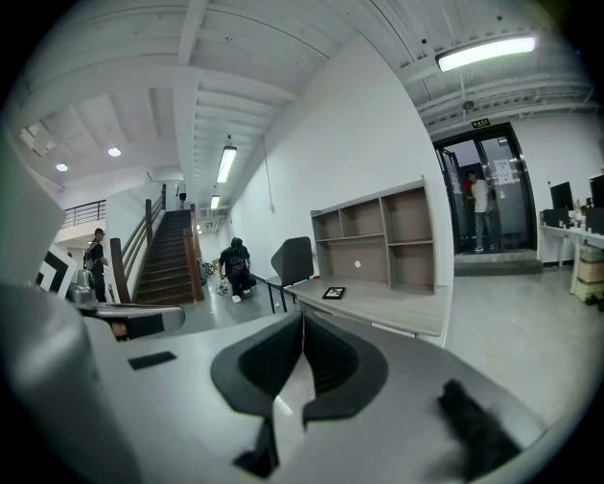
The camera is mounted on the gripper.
**Quick one: depth of pixel (413, 150)? Answer in a sentence.**
That's 0.63 m.

**Answer this for the image: pixel (270, 254) closer to the camera than pixel (215, 181)?**
yes

**depth check: pixel (194, 318) vs pixel (401, 178), which is farther
Answer in a sentence.**
That would be pixel (194, 318).

**In three-dimensional space, how far apart are pixel (215, 181) and pixel (413, 150)? Tell me briefly.**
3.90 m

**What's the depth of pixel (209, 211) in this frame? Tell me briefly.**
Estimated at 3.98 m.

**Distance of pixel (209, 211) relative to pixel (401, 178)? Tell me briefly.**
Roughly 4.76 m in a straight line.

**Let me know the depth of pixel (305, 185). Tell me briefly.**
1.45 m or so.

